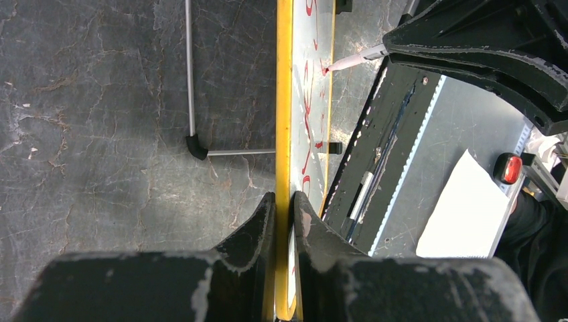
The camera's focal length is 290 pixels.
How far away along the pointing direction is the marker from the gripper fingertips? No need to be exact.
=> 127 millimeters
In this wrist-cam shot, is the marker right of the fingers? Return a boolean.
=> True
